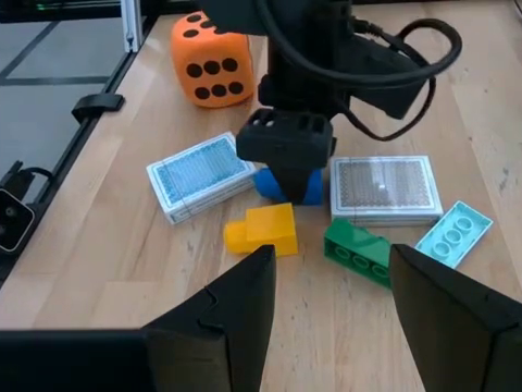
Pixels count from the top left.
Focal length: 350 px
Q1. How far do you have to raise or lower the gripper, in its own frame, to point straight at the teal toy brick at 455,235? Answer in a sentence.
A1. The TCP, moving up or down in the gripper's own frame to center on the teal toy brick at 455,235, needs to go 2.8 inches down.

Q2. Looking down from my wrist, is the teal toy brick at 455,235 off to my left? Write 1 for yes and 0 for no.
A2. 0

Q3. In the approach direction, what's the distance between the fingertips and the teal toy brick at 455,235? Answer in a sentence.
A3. The remaining forward travel before the fingers are even with the teal toy brick at 455,235 is 6.2 inches.

